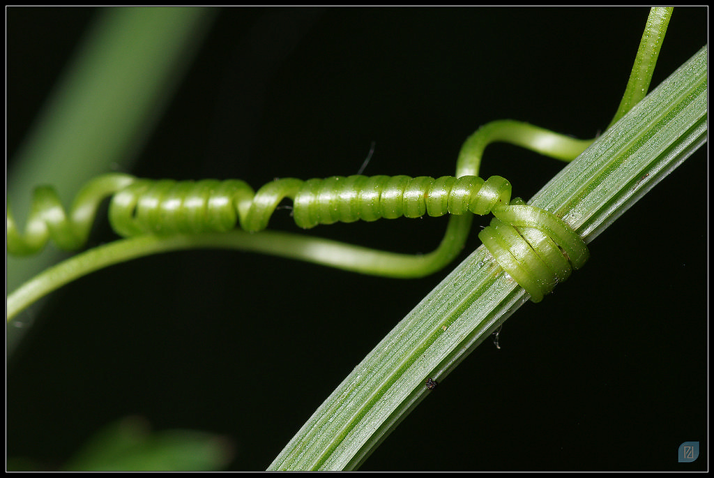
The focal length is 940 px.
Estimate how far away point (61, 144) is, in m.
0.08
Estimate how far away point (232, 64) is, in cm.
9.1
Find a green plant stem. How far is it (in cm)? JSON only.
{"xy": [307, 244], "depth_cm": 6.9}
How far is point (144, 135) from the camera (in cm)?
8.7
